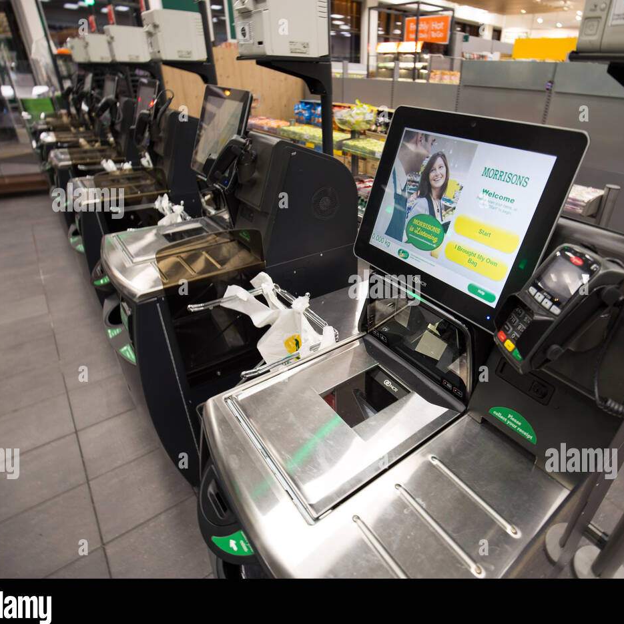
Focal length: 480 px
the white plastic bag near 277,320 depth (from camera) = 114.1 centimeters.
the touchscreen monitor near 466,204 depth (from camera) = 80.8 centimeters.
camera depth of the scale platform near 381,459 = 78.4 centimeters.
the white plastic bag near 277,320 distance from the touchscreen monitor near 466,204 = 54.6 centimeters.
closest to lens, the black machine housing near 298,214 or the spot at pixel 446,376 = The spot at pixel 446,376.
